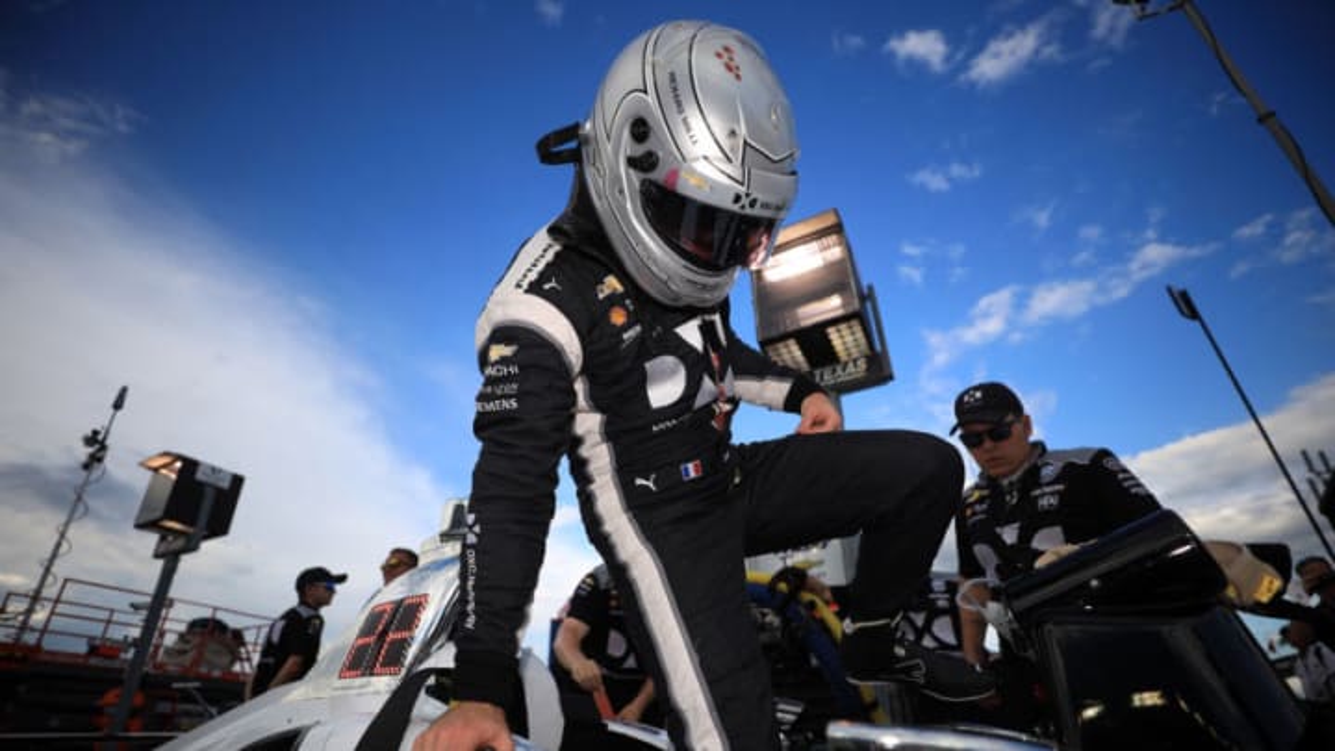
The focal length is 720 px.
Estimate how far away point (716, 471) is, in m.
0.825
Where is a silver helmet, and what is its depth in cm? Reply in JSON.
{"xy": [688, 158], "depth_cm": 83.0}
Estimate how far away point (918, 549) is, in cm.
81.4
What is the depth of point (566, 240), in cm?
85.0
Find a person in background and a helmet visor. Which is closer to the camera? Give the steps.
Person in background: at (1026, 516), depth ≈ 154.5 cm
Helmet visor: at (707, 230), depth ≈ 84.4 cm
Comparison: 84.4 < 154.5
Closer: helmet visor
